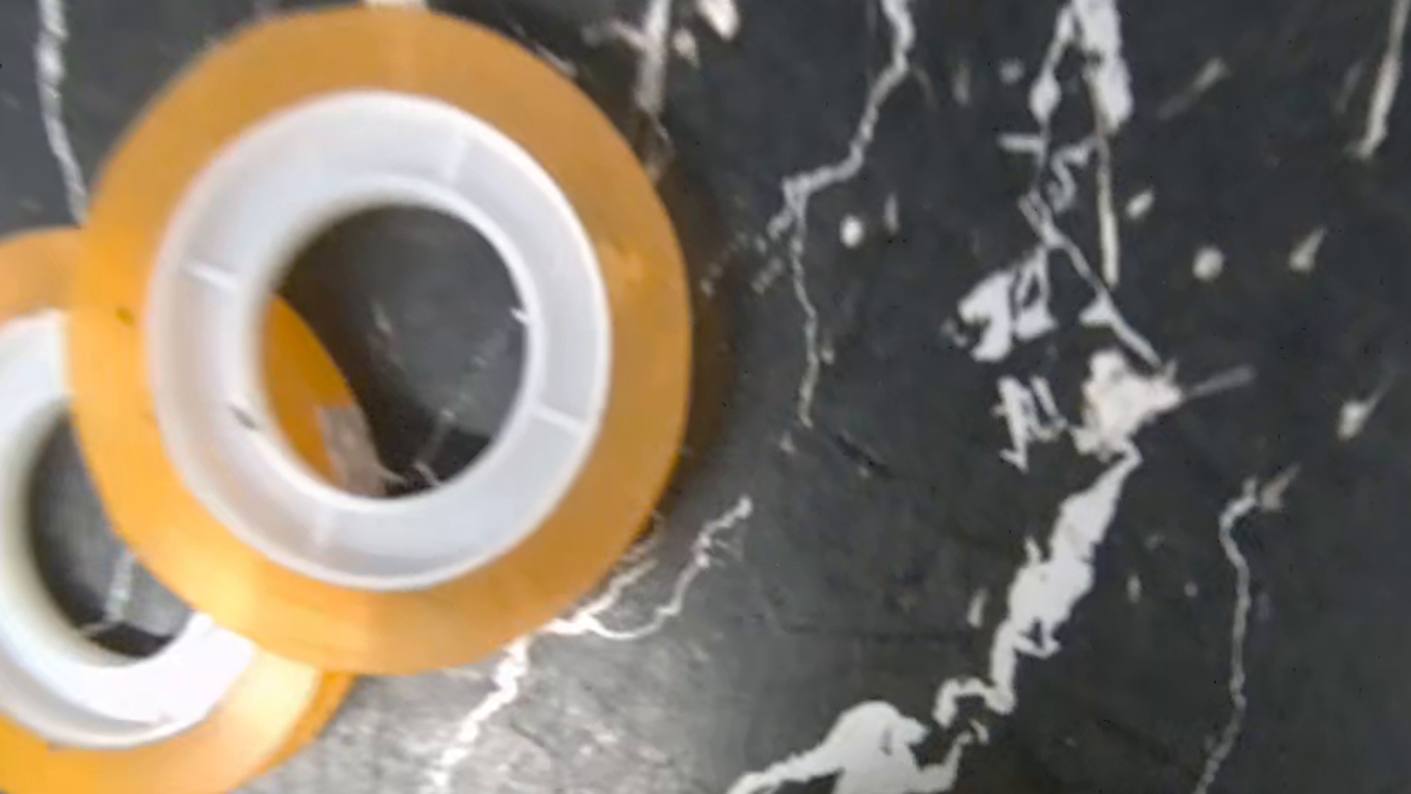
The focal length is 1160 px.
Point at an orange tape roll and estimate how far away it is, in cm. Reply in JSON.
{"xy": [342, 113], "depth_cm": 10.1}
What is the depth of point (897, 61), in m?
0.10
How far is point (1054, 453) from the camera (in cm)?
10.7
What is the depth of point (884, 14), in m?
0.10
